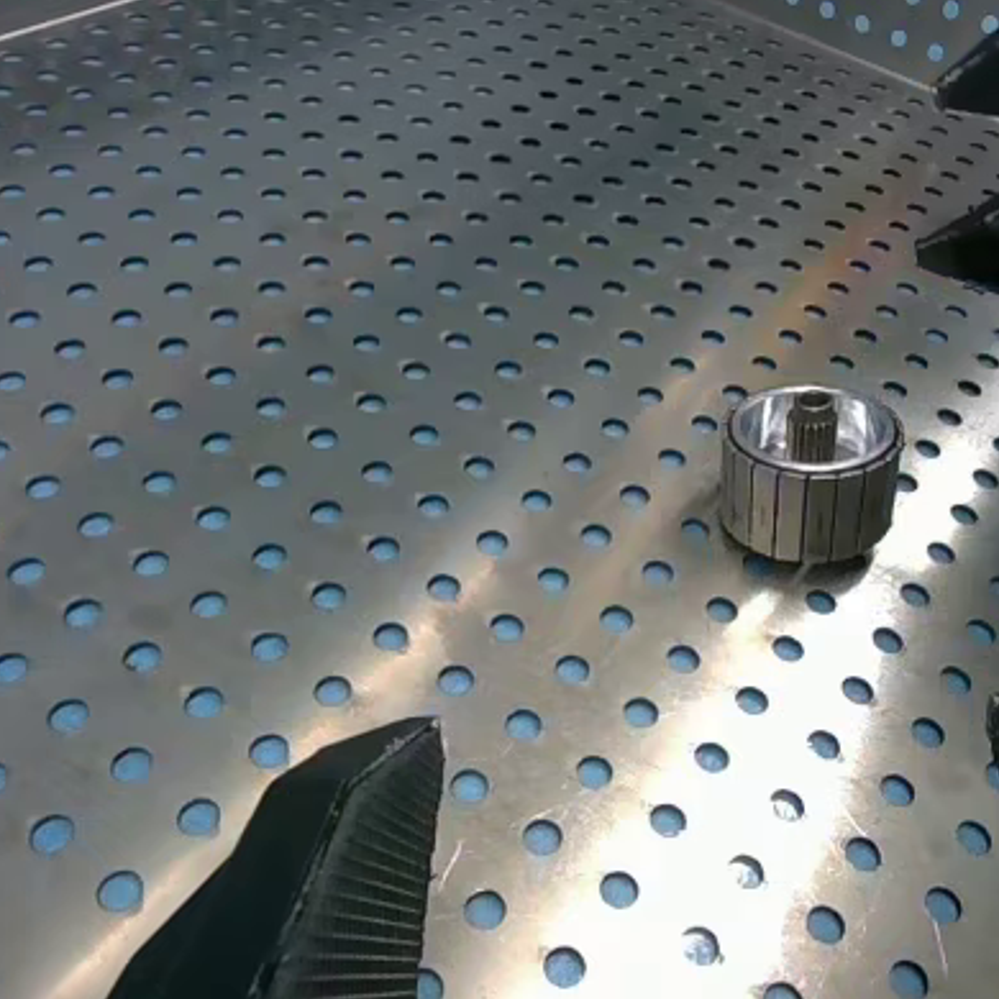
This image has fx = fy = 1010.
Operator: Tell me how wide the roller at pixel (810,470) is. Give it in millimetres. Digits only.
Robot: 43
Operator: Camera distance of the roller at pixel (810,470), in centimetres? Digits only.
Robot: 23.7
